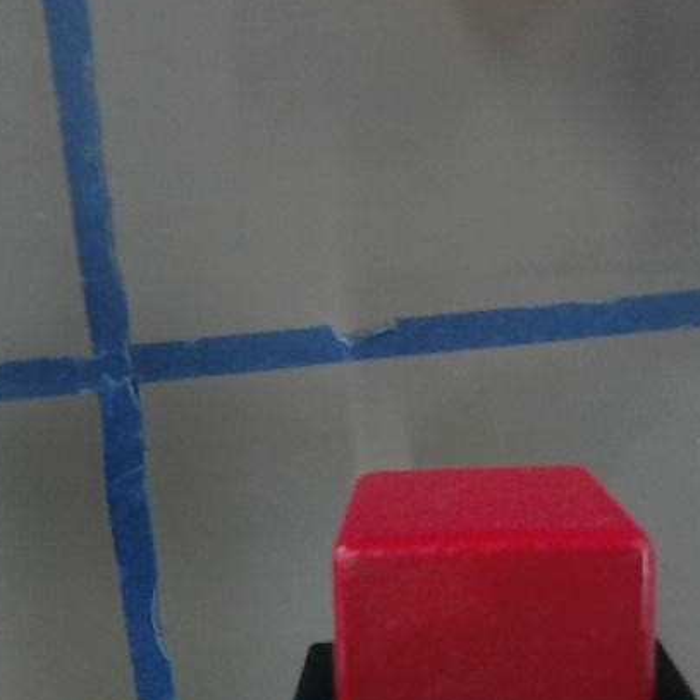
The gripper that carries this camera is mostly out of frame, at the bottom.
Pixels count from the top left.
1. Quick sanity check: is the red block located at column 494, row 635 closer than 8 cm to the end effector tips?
Yes.
